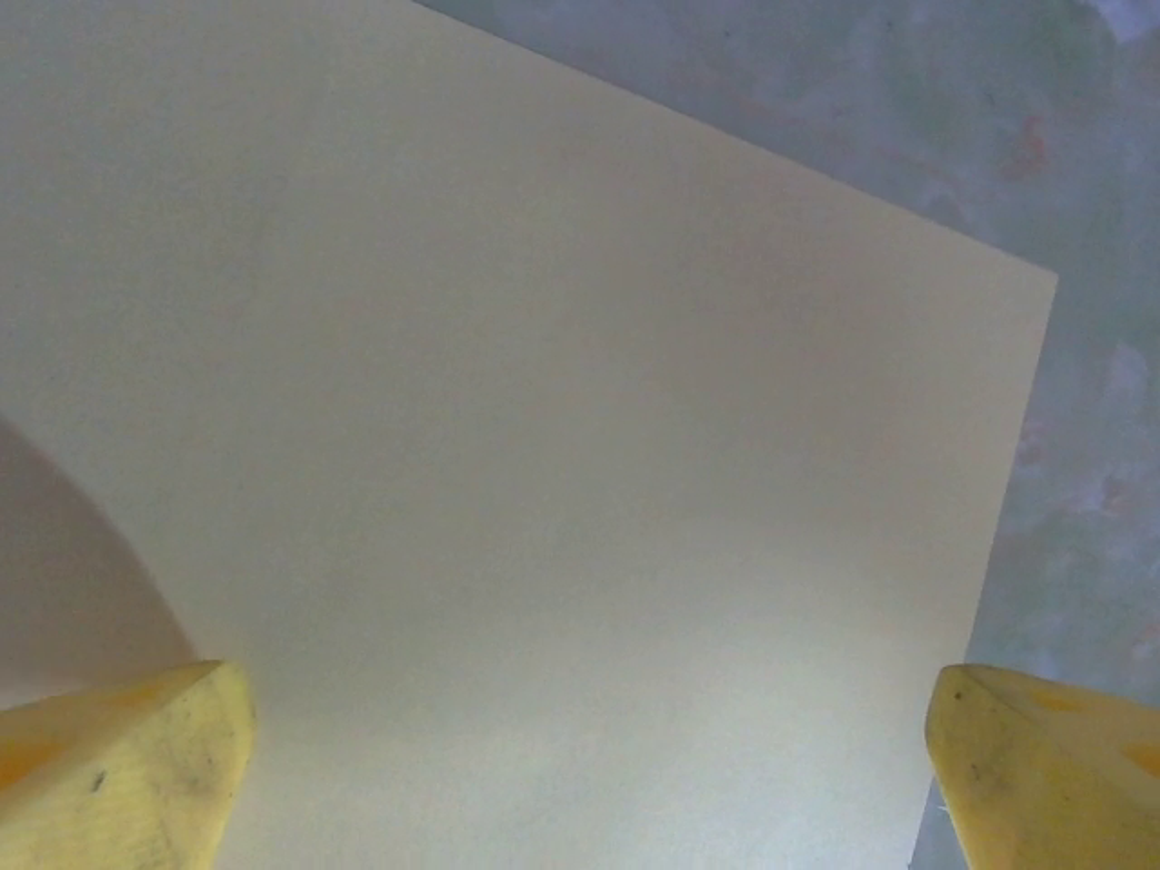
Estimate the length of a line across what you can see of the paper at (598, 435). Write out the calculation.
Actual size ≈ 16.6 cm
Opposite edges: (26, 435), (1015, 435)
Size in pixels = 1015 - 26 = 989 px
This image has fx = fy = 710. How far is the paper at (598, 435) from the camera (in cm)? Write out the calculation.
Distance from the camera = focal length · actual size / size in pixels = 710 · 16.6 / 989 = 11.9 cm
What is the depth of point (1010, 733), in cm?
7.7
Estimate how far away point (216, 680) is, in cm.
8.6
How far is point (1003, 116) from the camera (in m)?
0.13
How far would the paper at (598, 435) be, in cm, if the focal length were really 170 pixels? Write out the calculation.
Distance from the camera = focal length · actual size / size in pixels = 170 · 16.6 / 989 = 2.9 cm
